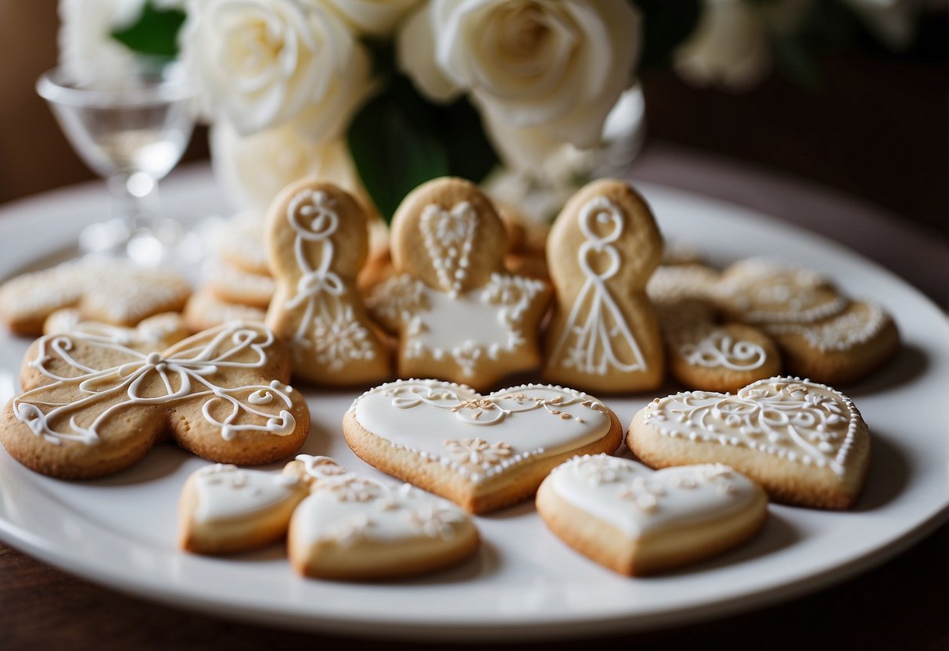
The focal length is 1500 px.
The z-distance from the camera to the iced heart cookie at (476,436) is 42.2 cm.
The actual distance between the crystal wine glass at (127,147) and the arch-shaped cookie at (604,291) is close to 20.8 cm.
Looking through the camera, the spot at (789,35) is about 64.5 cm away.
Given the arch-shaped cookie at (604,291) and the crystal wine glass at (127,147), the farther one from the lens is the crystal wine glass.
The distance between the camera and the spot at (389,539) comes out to 38.3 cm.
